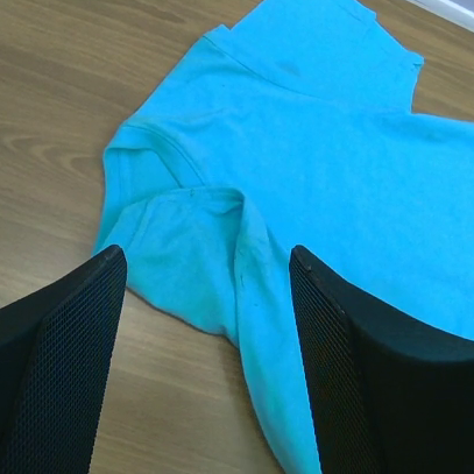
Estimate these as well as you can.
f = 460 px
**Question:** how far is the folded sleeve located at 199,253 in front of gripper along the direction its pointing
Use millimetres.
**Answer:** 108

**Question:** Is the folded sleeve located at 199,253 rightward of where the gripper currently is? (Y/N)
**Answer:** N

